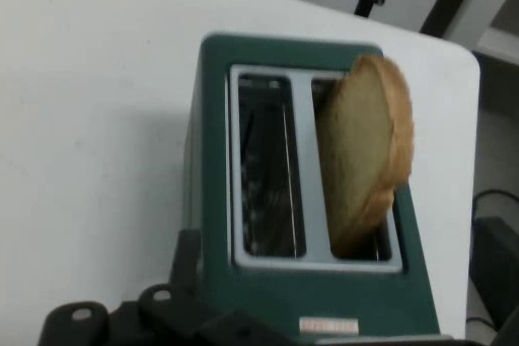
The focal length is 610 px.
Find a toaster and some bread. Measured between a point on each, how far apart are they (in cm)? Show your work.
Toaster: pixel (214, 181), depth ≈ 35.5 cm
Bread: pixel (366, 163), depth ≈ 35.3 cm
Gap across the image ≈ 8.8 cm
Depth gap = 35.5 − 35.3 = 0.2 cm
Distance = √(gap across the image² + depth gap²) = √(8.8² + 0.2²) = 8.8 cm
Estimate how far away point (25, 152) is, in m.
0.53
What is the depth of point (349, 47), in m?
0.42
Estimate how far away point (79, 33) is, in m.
0.61
